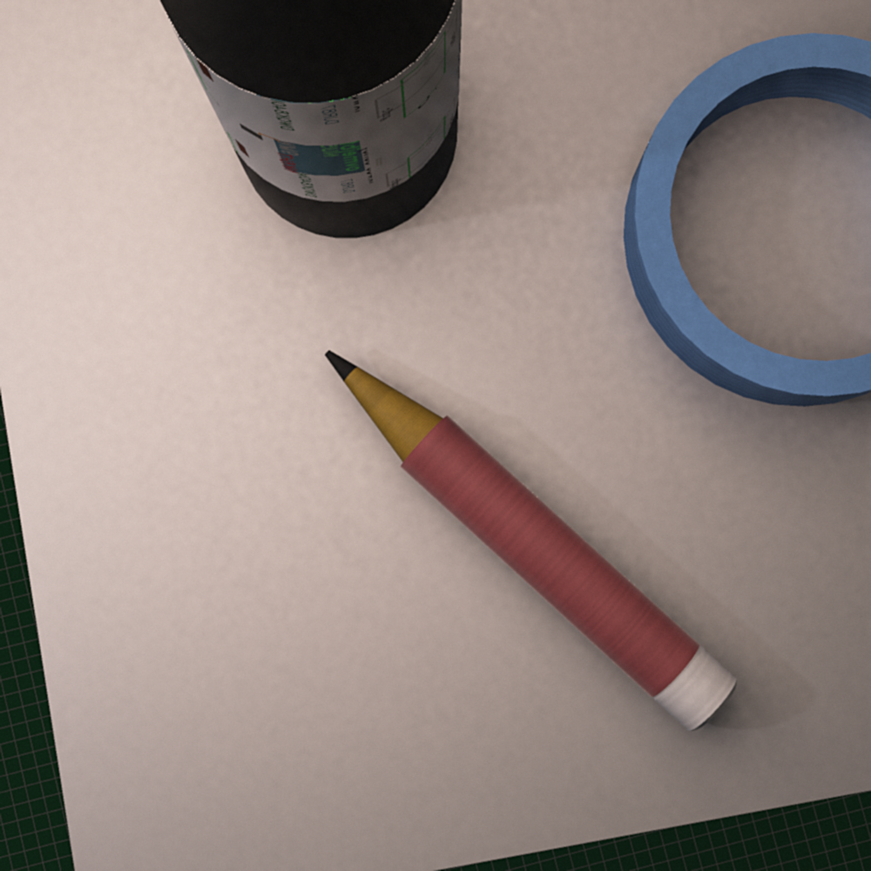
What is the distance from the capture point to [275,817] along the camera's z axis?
1.249 feet

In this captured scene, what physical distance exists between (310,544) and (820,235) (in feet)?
0.53

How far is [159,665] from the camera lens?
384mm

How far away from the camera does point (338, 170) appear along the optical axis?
1.074 ft

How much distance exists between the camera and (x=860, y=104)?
15.44 inches

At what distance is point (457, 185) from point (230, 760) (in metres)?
0.17

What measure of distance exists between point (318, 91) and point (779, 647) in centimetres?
19.8

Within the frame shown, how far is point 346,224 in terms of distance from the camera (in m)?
0.38

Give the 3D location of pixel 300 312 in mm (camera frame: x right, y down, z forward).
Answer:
(-36, -33, 393)

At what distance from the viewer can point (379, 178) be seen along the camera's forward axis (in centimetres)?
34.2

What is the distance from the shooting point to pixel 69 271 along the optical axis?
39.4 centimetres

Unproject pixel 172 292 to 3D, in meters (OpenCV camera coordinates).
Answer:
(-0.071, -0.039, 0.394)

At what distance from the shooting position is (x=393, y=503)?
388 mm

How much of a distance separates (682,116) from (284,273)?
0.369 ft

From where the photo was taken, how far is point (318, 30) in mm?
251

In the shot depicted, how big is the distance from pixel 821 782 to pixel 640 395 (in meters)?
0.11

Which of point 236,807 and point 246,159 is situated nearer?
point 246,159

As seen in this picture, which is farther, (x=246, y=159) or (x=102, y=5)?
(x=102, y=5)

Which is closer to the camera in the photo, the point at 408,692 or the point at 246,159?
the point at 246,159

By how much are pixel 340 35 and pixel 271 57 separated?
1.3 cm

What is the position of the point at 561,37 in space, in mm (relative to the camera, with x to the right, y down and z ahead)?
(34, -109, 400)
